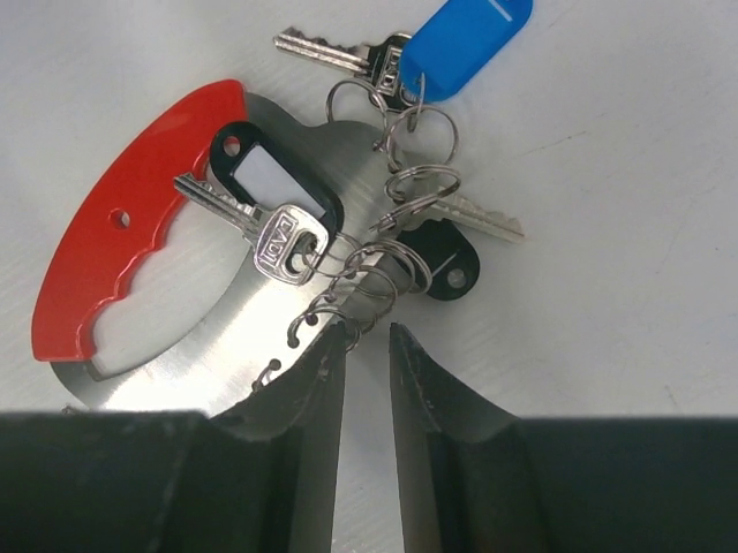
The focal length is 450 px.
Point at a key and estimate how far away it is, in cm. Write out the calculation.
Location: (275, 233)
Opposite edges: (176, 188), (319, 259)
Size in pixels = sqrt((319 - 176)**2 + (259 - 188)**2) = 160 px
True size ~ 5.1 cm
Distance = focal length * true size / size in pixels = 450 * 5.1 / 160 = 14.3 cm
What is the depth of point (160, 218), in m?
0.148
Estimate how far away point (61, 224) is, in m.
0.154
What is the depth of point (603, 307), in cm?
15.5
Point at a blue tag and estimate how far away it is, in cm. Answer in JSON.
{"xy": [467, 31], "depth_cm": 14.4}
